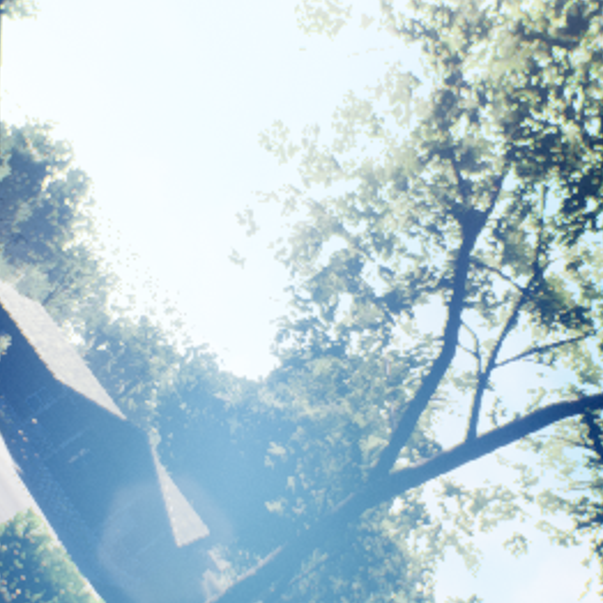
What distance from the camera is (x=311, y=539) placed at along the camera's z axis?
15.7 metres

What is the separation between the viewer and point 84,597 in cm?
1795

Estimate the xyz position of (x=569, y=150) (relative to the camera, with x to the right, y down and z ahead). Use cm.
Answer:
(494, -275, 1473)

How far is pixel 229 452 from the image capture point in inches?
2552

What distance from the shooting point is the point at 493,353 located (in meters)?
15.4

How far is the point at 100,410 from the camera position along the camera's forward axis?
41.4 m

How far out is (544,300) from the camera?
18.4 metres

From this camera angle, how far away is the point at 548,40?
1451 cm

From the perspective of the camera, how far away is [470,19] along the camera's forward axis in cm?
1729

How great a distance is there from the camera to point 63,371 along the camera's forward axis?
47.5m
